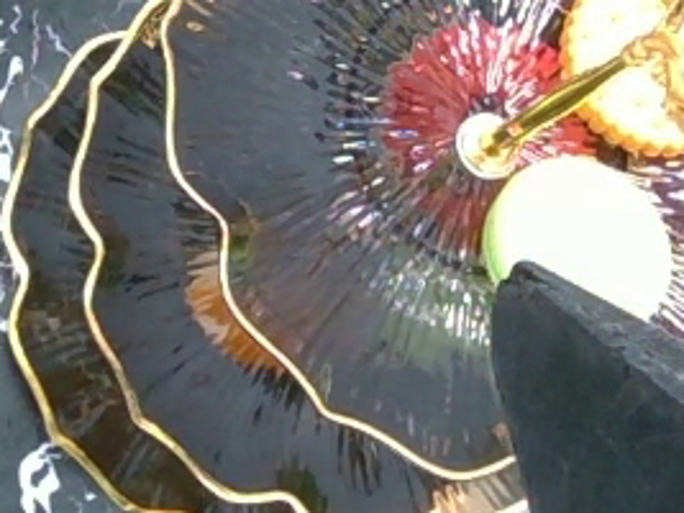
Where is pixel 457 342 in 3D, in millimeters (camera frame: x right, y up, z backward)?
(24, -18, -253)

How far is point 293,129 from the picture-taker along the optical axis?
243 mm

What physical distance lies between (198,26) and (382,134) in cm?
5.0

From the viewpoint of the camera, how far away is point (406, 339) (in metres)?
0.25

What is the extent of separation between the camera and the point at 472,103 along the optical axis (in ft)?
0.89

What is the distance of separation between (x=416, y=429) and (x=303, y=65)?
8.1 cm

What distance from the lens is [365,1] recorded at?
255mm

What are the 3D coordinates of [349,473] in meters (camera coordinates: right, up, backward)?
(0.001, -0.067, -0.362)

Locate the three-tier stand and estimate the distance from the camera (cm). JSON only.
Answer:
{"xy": [290, 103], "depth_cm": 24.3}

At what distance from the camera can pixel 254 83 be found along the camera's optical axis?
0.24 metres

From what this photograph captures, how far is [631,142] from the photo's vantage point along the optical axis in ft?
0.92

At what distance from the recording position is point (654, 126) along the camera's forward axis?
281 mm

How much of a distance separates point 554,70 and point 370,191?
66 mm

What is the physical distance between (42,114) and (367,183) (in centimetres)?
24.3

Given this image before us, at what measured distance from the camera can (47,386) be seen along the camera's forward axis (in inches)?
17.63
